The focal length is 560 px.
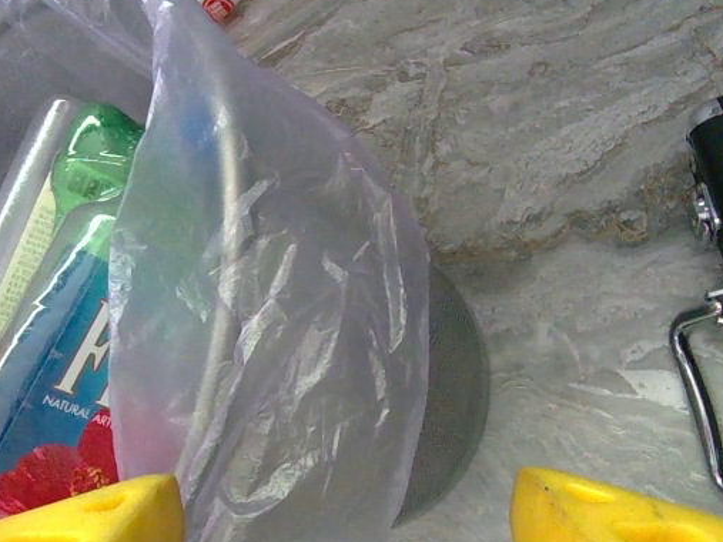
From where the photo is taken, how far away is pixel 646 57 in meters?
0.376

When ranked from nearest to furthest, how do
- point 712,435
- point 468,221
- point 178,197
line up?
point 178,197, point 712,435, point 468,221

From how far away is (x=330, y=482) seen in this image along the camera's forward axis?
118mm

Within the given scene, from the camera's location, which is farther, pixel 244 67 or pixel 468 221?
pixel 468 221

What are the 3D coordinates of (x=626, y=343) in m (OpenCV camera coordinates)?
(0.159, 0.043, 0.337)

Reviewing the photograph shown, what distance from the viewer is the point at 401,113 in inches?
18.19

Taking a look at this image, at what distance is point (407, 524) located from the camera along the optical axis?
372 millimetres

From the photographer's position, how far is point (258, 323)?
4.66 inches

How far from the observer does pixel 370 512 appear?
126 mm

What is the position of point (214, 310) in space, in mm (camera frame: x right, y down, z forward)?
(-31, 8, 116)

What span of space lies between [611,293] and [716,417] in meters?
0.088

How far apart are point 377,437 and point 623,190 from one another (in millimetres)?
300

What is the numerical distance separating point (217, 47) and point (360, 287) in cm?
6.7

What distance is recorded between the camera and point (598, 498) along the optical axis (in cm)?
7.9

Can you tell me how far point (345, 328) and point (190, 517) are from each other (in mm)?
51

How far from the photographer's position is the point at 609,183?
1.202ft

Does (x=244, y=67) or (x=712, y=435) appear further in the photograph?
(x=712, y=435)

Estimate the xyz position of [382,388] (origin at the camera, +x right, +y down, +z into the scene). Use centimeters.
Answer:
(0.5, 2.7, 12.8)

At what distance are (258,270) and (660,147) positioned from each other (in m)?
0.324

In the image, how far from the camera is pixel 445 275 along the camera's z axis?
15.94 inches

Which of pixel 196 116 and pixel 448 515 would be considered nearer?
pixel 196 116

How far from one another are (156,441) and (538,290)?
30.7cm

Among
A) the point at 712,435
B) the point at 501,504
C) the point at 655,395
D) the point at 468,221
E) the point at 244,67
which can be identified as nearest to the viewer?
the point at 244,67
